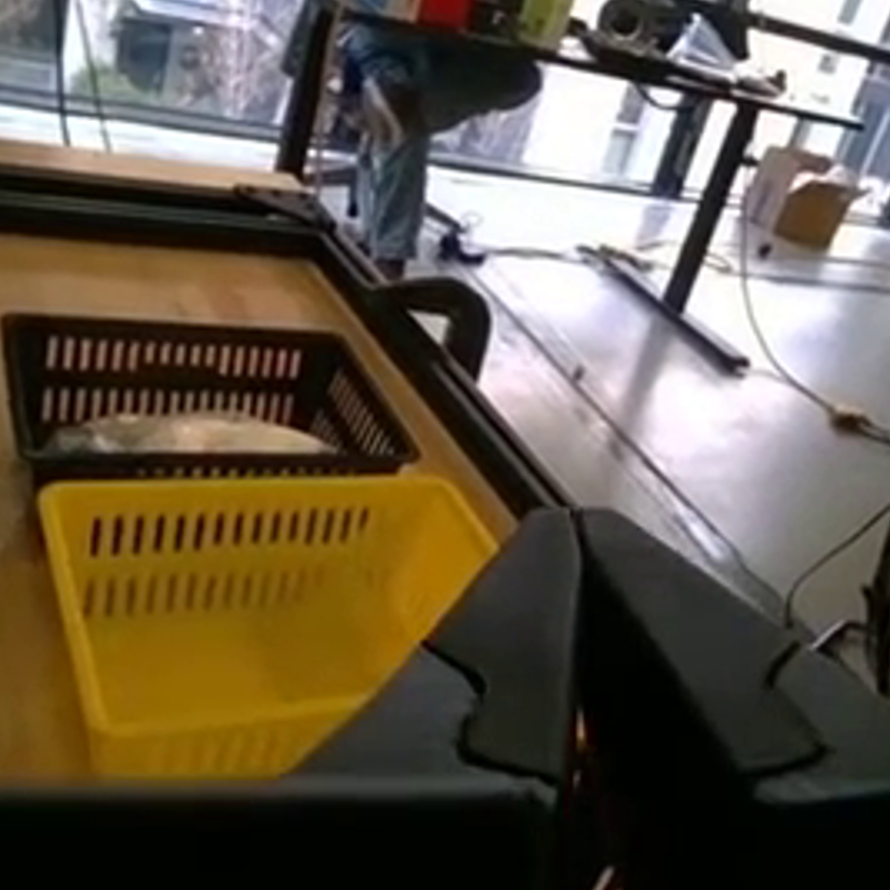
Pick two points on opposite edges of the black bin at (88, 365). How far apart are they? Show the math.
Physical size: about 15.6 cm
Opposite edges: (10, 400), (373, 389)
Apparent size = sqrt((373 - 10)^2 + (400 - 389)^2) = 363 px
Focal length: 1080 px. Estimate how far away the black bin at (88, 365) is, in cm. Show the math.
Distance = focal length * physical size / apparent size = 1080 * 15.6 / 363 = 46.4 cm
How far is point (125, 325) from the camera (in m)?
0.48
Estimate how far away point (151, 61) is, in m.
3.53
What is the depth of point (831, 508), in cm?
259.1
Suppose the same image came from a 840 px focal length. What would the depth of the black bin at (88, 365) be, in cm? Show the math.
Distance = focal length * physical size / apparent size = 840 * 15.6 / 363 = 36.1 cm
